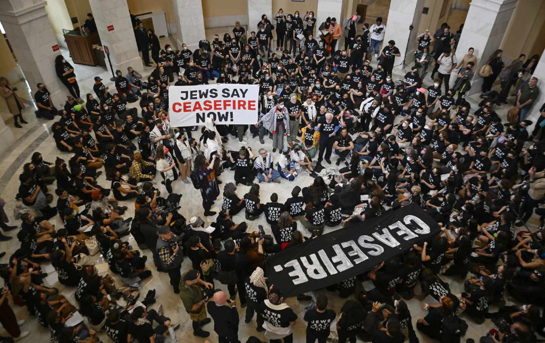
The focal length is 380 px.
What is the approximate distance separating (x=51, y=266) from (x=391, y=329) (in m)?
6.72

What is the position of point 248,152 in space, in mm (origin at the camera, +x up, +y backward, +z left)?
(497, -9734, 609)

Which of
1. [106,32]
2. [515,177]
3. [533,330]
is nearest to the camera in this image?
[533,330]

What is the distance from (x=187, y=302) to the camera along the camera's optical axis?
6.22 m

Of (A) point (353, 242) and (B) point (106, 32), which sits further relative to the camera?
(B) point (106, 32)

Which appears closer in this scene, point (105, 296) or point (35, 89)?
point (105, 296)

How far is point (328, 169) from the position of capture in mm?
10844

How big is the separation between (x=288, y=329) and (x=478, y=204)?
16.3 feet

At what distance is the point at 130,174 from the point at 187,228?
371 cm

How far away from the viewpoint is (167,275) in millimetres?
7852

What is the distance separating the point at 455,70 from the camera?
13.9 m

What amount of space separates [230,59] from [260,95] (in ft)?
12.8

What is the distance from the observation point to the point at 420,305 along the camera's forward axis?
724cm

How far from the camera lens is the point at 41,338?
6.74 meters

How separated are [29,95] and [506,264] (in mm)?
16289

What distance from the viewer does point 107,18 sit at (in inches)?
560

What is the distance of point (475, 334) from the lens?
265 inches

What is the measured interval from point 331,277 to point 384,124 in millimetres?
6329

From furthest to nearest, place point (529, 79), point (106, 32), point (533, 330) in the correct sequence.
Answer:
point (106, 32), point (529, 79), point (533, 330)

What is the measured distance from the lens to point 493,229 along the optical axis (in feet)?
25.3

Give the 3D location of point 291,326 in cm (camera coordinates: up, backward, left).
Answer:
(-241, -590, -29)

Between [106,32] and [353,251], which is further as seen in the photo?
[106,32]

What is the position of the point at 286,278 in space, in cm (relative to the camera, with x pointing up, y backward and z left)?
(-180, -637, -23)
